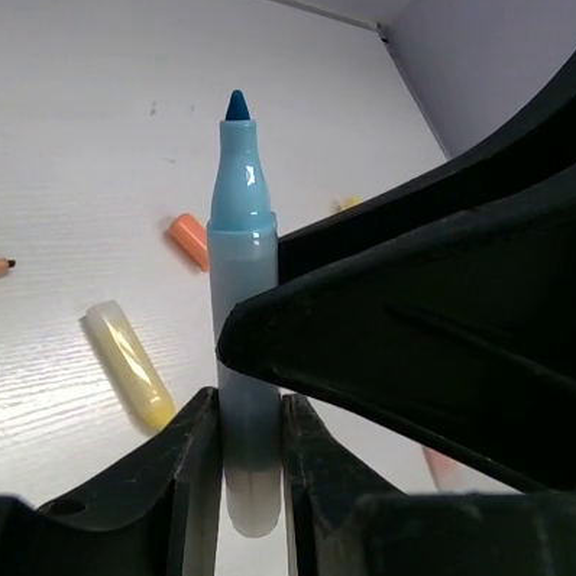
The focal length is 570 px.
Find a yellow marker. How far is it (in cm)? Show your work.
Pixel: (128, 361)
Opposite edges: (112, 375), (148, 356)
Apparent span = sqrt((148 - 112)**2 + (375 - 356)**2) = 41 px
Physical span ~ 2.5 cm
Distance from the camera = focal length * physical span / apparent span = 570 * 2.5 / 41 = 34.8 cm
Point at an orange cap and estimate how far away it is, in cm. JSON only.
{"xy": [185, 230], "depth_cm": 42.3}
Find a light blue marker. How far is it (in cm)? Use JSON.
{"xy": [243, 222], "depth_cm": 11.1}
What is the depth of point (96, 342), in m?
0.36
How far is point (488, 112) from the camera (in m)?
0.79
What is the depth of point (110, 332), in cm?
35.7
